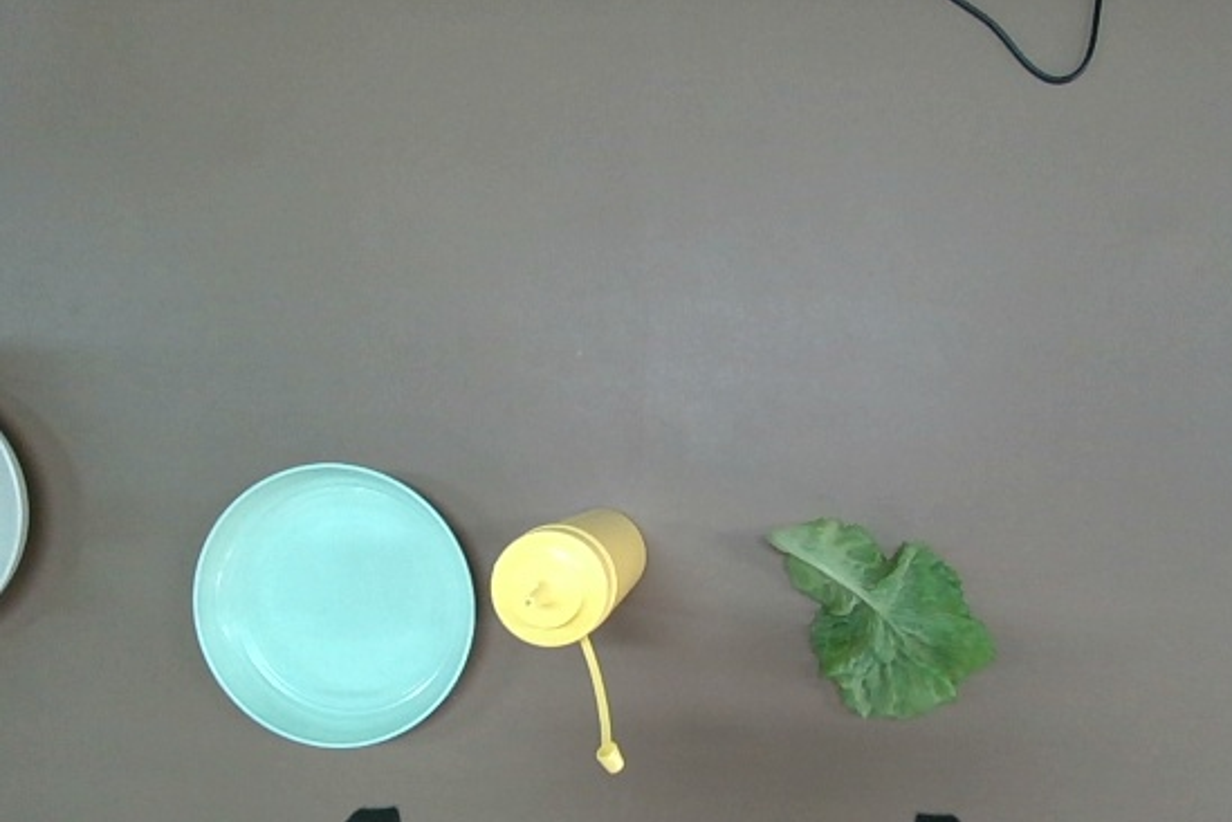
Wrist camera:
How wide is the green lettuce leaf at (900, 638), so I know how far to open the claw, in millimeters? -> 109 millimeters.
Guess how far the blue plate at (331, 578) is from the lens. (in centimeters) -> 61 centimeters.
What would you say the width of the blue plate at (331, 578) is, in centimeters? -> 20 centimeters.
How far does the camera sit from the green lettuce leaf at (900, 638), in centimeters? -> 60 centimeters.
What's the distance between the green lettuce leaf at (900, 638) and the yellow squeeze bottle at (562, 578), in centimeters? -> 26 centimeters.
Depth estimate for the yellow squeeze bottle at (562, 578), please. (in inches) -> 18 inches.
